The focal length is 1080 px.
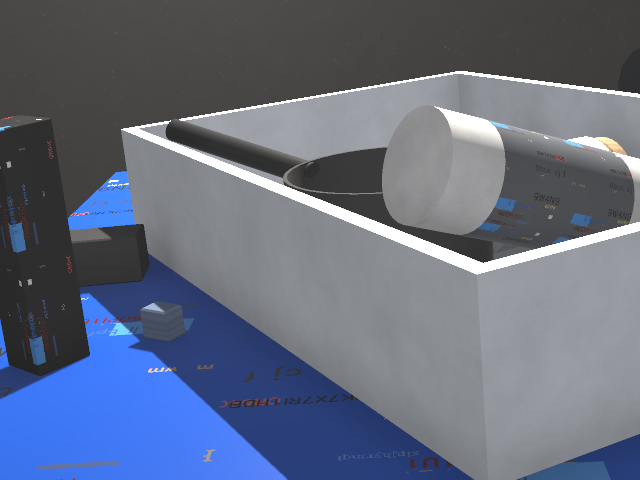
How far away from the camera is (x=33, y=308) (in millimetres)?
765

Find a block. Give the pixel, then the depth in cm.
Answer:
(110, 254), 96.4 cm

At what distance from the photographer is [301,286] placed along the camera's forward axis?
0.734m

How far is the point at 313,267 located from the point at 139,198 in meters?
0.382

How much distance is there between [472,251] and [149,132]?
37.5 centimetres

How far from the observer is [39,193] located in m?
0.757

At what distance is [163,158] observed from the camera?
3.119 ft

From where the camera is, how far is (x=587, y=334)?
57.6cm

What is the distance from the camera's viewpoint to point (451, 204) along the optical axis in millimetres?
648

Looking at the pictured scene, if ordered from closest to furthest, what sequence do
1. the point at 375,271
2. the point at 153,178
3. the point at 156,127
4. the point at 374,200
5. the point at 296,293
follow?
the point at 375,271
the point at 296,293
the point at 374,200
the point at 153,178
the point at 156,127

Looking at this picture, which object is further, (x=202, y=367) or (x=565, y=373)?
(x=202, y=367)

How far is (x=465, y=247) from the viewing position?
833 mm

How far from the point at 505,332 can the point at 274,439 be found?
0.172 meters

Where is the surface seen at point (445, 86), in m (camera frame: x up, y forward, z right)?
(0.171, 1.199, 0.140)

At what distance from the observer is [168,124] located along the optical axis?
1023 mm

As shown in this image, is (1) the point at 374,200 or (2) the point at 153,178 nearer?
(1) the point at 374,200

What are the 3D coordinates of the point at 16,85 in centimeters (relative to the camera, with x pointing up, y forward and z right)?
(46.1, 320.9, -90.5)

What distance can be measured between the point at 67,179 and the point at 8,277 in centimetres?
261.1
